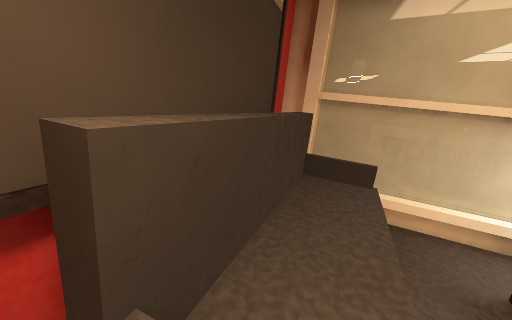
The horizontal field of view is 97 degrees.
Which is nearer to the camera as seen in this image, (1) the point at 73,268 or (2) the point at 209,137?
(1) the point at 73,268

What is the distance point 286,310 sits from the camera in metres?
0.881

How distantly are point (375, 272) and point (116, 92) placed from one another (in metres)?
1.407

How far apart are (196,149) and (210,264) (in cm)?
50.7

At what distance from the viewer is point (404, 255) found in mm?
2121

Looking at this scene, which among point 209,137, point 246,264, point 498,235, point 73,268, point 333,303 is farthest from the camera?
point 498,235

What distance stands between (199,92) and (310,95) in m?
1.726

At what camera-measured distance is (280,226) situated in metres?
1.473

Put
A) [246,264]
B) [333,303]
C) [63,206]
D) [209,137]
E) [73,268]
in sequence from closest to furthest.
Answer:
[63,206] < [73,268] < [209,137] < [333,303] < [246,264]

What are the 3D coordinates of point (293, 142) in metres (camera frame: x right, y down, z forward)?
(0.311, -0.145, 1.874)

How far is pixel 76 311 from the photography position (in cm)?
52.5

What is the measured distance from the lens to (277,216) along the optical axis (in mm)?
1598

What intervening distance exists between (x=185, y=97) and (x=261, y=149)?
1.514 ft

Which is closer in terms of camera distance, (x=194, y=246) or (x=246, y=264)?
(x=194, y=246)

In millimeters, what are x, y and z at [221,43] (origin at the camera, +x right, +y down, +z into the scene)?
(-200, -674, 1305)

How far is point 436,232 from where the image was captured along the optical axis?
8.262 ft

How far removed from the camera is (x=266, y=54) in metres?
1.930

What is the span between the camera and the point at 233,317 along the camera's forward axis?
829mm

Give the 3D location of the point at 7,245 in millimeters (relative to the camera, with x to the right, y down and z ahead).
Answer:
(-731, 251, 664)

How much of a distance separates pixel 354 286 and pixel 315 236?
0.389 m

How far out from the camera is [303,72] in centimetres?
273.2

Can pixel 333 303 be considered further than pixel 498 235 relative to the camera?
No

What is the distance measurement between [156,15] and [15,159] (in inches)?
26.62
